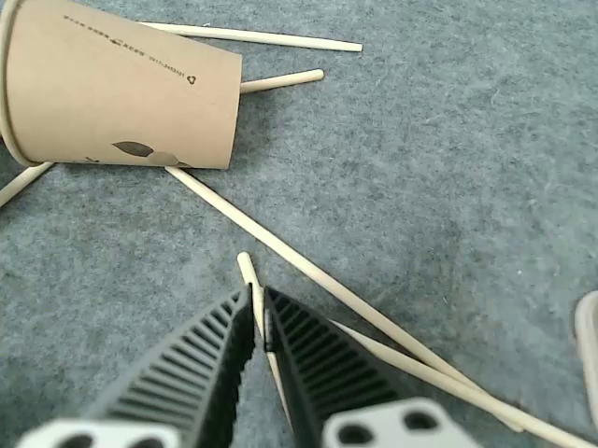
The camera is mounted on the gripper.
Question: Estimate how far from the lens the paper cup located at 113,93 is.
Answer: 13.4 cm

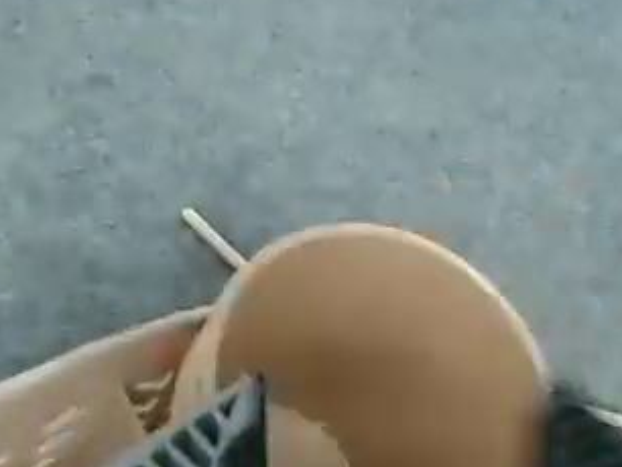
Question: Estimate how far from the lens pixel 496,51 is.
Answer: 52.3 cm

